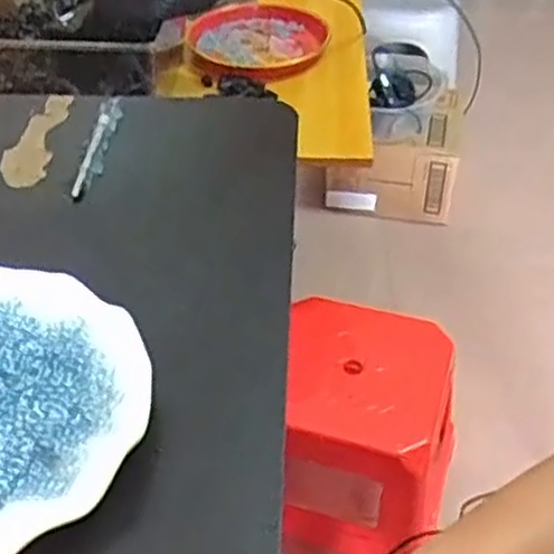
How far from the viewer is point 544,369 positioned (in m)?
1.771

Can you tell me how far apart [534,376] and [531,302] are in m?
0.176

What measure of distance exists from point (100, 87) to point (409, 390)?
0.542 meters

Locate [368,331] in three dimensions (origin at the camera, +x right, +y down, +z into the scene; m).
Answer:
(0.120, 0.072, 1.053)

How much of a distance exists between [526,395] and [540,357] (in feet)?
0.301

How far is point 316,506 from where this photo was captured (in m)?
1.037

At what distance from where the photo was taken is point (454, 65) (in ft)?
5.367

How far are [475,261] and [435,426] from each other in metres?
0.753

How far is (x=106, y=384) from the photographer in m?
0.405

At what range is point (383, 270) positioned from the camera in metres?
1.738

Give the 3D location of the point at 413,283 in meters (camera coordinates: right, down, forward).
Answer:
(0.296, 0.015, 1.746)

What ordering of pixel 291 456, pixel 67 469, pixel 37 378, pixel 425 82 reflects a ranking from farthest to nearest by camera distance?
pixel 425 82 → pixel 291 456 → pixel 37 378 → pixel 67 469

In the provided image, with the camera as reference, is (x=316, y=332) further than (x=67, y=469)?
Yes

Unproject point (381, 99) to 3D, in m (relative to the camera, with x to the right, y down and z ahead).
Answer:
(0.202, -0.346, 1.564)

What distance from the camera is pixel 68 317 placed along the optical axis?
43.9 centimetres

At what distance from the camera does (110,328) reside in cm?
42.9

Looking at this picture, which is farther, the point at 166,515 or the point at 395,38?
the point at 395,38

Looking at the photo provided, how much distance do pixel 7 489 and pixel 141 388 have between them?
0.259 ft

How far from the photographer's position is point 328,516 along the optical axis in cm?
104.0

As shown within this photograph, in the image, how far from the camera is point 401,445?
0.954 metres

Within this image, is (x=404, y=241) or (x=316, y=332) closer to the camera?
(x=316, y=332)

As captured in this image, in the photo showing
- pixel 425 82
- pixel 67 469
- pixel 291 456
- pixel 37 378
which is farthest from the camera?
pixel 425 82

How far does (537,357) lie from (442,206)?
0.425m
